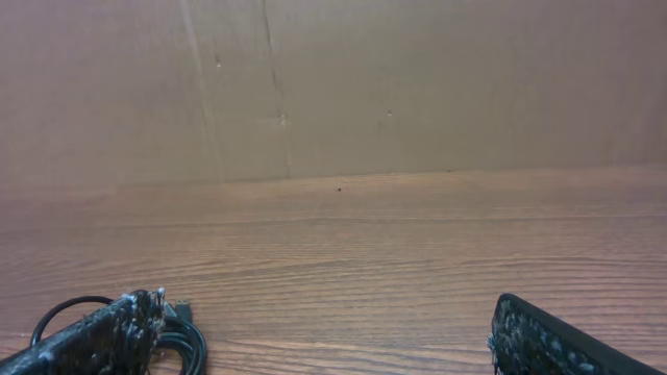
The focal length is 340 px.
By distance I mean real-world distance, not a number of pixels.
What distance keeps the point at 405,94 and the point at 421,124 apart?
5.9cm

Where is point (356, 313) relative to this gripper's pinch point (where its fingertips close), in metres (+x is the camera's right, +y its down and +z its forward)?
(0.026, 0.091, 0.238)

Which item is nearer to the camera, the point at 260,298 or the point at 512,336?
the point at 512,336

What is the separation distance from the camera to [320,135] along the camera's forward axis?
615 millimetres

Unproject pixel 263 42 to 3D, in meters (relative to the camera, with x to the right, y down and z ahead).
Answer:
(-0.113, -0.240, 0.563)

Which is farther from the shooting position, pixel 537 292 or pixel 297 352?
pixel 537 292

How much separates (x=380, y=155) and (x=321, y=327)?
36.4cm

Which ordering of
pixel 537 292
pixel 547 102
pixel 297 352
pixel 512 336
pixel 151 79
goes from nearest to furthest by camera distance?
pixel 512 336 → pixel 297 352 → pixel 537 292 → pixel 547 102 → pixel 151 79

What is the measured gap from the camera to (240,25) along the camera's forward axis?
55.7 cm

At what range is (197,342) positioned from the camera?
0.296 meters

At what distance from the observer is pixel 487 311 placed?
31.5 cm

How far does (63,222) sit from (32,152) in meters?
0.250

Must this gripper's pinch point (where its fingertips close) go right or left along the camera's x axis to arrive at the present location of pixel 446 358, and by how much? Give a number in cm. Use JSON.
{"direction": "right", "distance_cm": 9.6}

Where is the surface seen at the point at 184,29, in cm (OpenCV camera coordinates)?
(-24.8, -26.6, 57.2)

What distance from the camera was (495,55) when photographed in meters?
0.524

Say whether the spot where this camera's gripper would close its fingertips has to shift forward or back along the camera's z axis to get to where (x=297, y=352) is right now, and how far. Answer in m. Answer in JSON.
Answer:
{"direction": "forward", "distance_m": 0.204}

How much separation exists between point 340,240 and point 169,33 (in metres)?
0.461

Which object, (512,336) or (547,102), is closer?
(512,336)

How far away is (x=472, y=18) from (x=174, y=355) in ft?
1.901

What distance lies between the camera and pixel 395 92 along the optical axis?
0.567m

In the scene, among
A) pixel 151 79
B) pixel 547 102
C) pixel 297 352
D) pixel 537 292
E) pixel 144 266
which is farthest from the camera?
pixel 151 79

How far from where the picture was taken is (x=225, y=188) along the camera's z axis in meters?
0.649

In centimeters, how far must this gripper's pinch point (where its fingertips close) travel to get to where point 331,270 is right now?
30.8

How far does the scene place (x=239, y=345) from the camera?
12.30 inches

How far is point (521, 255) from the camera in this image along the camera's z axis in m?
0.381

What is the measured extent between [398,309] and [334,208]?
0.730 ft

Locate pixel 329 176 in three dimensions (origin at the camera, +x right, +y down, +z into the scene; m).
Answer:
(-0.002, -0.017, 0.643)
